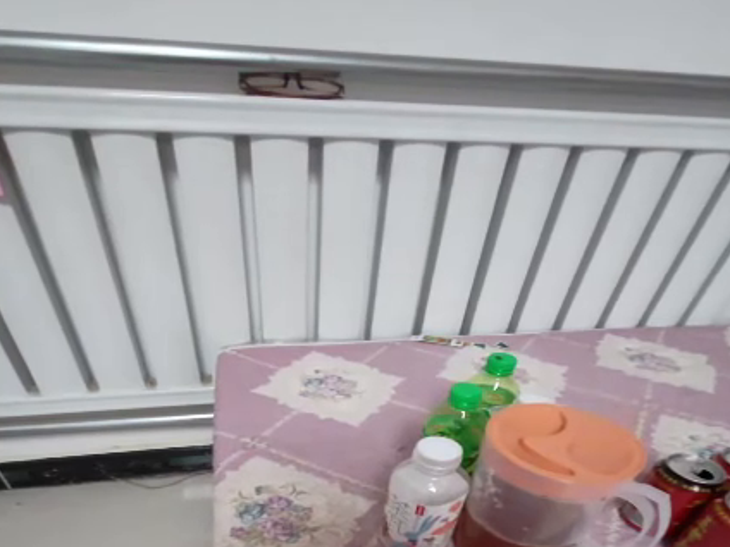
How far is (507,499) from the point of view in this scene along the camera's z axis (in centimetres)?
38.8

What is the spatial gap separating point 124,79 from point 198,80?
8.7cm

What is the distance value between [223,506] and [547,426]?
0.36 m

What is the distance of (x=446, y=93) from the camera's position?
2.824 feet

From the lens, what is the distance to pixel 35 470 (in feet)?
3.58

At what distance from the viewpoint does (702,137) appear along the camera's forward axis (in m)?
0.95

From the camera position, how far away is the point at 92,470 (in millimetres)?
1102

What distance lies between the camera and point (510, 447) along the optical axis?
15.64 inches

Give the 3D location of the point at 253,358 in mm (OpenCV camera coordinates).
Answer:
(-185, 185, 884)

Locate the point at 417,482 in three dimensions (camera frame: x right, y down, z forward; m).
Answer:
(0.047, 0.234, 0.422)

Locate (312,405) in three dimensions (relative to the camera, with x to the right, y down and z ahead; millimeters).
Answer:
(-75, 245, 741)

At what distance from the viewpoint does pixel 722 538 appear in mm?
430

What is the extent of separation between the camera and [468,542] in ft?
1.44

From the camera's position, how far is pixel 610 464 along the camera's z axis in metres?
0.37
